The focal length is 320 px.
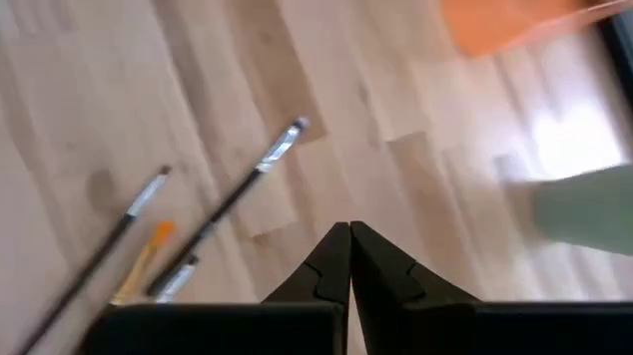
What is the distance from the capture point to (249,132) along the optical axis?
23.0cm

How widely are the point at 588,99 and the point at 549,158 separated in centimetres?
8.4

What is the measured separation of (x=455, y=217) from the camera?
0.874ft

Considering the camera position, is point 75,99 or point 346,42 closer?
point 75,99

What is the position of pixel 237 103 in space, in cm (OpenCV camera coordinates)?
(-5.6, -5.3, 23.0)

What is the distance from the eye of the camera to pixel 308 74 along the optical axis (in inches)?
9.66

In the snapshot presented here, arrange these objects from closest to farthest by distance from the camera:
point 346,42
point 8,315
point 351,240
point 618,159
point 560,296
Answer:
point 351,240 < point 8,315 < point 346,42 < point 560,296 < point 618,159

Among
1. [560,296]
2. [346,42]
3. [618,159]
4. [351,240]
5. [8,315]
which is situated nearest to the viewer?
[351,240]

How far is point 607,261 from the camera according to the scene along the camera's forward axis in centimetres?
30.3

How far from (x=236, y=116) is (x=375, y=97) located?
11.0cm

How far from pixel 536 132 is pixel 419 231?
156 mm

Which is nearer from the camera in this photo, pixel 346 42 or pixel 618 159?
pixel 346 42

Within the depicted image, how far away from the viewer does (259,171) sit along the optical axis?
22.7 centimetres

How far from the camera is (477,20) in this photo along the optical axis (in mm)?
253

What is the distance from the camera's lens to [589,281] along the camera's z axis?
0.970ft

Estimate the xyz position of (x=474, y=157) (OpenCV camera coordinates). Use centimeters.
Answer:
(13.7, -1.8, 27.7)

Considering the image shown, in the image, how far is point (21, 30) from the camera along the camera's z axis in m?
0.201

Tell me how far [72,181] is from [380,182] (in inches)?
8.15

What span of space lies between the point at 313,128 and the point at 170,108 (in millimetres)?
99

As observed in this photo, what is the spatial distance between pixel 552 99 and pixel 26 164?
422mm

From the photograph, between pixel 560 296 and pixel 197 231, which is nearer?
pixel 197 231

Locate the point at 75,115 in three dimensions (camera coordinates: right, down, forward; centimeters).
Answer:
(-15.1, -3.9, 20.4)

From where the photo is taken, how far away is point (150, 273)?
0.205m
